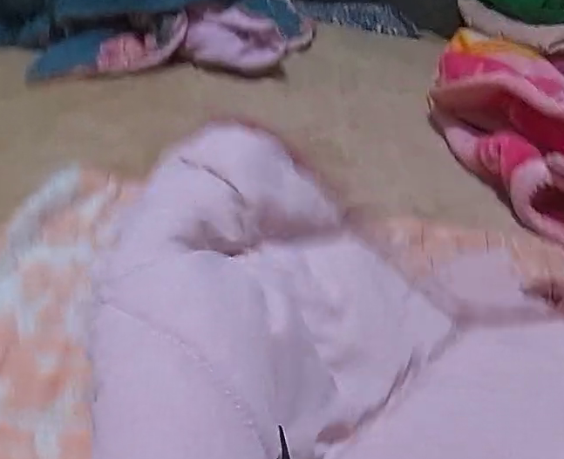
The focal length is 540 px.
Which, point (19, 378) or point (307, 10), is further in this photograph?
point (307, 10)

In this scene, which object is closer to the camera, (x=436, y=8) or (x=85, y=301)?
(x=85, y=301)

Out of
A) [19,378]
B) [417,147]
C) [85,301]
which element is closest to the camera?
[19,378]

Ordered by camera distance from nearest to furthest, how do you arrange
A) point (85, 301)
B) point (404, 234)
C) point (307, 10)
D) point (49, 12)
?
point (85, 301)
point (404, 234)
point (49, 12)
point (307, 10)

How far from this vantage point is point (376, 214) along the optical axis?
1.792 feet

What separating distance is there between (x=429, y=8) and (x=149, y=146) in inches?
57.92

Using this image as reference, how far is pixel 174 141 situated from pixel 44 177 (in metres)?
0.166

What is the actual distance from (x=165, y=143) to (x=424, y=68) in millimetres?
838

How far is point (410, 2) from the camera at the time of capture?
169.7cm

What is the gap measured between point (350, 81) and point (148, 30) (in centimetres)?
37.7

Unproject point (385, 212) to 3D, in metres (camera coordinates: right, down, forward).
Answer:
(0.109, -0.019, 0.554)

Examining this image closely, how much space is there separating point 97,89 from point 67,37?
7.28 inches

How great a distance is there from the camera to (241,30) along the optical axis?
0.869 meters

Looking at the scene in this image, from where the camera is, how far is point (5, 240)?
38.5 centimetres

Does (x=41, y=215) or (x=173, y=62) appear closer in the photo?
(x=41, y=215)

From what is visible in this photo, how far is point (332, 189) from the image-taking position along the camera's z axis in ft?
1.880

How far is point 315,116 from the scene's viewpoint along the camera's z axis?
772 mm

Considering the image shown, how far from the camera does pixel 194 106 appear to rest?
0.732m

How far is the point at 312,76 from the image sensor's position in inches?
38.21

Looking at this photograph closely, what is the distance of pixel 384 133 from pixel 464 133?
121 mm

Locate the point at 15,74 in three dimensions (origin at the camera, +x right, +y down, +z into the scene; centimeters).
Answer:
(-44.0, -28.0, 80.5)

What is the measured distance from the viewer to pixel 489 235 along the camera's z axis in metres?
0.557

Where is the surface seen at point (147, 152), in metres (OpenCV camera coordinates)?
(-0.149, -0.090, 0.587)
